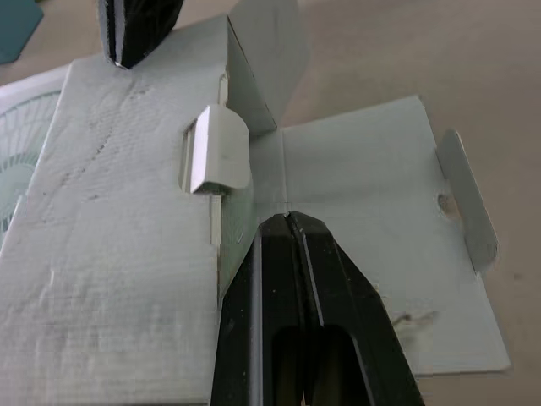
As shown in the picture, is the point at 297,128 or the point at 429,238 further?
the point at 297,128

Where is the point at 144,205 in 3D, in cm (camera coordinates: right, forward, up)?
(-3.8, 10.0, -0.1)

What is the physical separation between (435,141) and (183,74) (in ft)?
0.423

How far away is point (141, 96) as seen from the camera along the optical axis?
0.426ft

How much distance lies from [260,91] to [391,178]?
0.081m

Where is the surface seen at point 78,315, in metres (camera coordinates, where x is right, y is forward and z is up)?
(-0.051, 0.086, -0.030)

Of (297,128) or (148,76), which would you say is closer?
(148,76)

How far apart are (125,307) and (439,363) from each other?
0.386 feet

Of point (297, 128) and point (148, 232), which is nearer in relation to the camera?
point (148, 232)

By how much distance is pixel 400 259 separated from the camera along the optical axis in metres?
0.150

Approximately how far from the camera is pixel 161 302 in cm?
8.0

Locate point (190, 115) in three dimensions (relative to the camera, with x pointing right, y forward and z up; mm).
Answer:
(-28, 116, 30)

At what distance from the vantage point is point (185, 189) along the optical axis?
0.323ft

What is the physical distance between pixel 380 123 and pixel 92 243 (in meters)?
0.157

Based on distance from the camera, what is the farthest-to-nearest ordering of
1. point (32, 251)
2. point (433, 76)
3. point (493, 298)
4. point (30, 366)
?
point (433, 76) > point (493, 298) > point (32, 251) > point (30, 366)

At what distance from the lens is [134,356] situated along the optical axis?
0.248 ft

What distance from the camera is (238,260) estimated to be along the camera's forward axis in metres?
0.093

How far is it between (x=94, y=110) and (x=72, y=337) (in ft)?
0.297

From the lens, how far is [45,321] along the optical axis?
88 millimetres

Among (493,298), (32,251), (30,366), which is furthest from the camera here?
(493,298)

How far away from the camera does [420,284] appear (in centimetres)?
14.3

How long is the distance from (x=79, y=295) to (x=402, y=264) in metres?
0.126

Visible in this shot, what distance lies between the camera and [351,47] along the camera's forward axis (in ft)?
0.740
